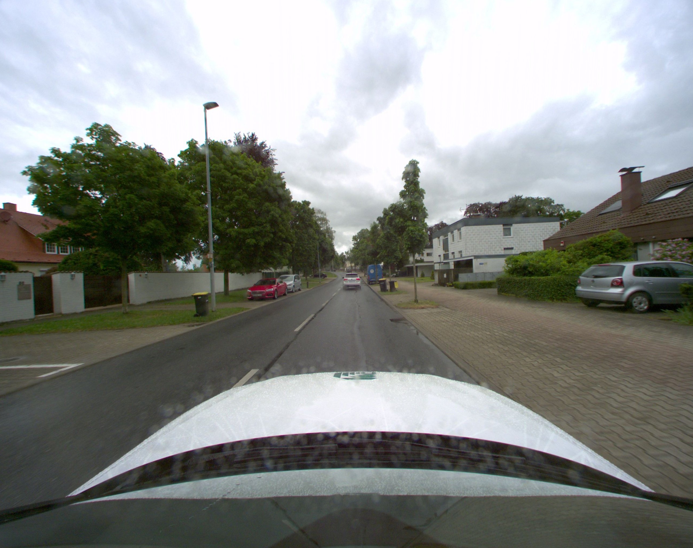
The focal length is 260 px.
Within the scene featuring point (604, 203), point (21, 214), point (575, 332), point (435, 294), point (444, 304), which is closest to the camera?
point (575, 332)

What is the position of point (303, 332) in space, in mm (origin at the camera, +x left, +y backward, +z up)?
(1160, -7026, -1543)

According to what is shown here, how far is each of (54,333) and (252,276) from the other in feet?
89.4

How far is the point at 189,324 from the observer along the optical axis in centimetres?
872

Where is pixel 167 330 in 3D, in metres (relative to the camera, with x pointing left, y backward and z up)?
(5.24, -7.76, -1.63)

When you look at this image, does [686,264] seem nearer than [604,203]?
Yes

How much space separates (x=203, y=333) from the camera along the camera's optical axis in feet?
23.8

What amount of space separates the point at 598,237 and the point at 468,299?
667cm

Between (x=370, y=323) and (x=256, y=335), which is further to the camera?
(x=370, y=323)

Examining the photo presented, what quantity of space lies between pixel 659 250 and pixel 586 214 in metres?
8.52

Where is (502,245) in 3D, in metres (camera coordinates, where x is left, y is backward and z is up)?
(-18.27, -30.11, 3.24)

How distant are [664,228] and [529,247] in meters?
21.2

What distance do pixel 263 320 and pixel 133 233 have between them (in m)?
6.06

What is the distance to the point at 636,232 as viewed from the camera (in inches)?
455

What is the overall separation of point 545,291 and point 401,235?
6.10 meters

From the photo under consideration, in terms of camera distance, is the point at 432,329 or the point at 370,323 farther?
the point at 370,323

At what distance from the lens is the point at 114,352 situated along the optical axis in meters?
5.46

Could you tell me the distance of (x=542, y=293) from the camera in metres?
9.99

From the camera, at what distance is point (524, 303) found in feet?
32.2

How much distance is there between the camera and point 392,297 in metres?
15.8

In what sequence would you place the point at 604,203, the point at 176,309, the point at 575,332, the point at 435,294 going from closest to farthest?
1. the point at 575,332
2. the point at 176,309
3. the point at 435,294
4. the point at 604,203

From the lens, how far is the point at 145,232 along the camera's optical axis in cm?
967

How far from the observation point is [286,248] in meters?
19.0
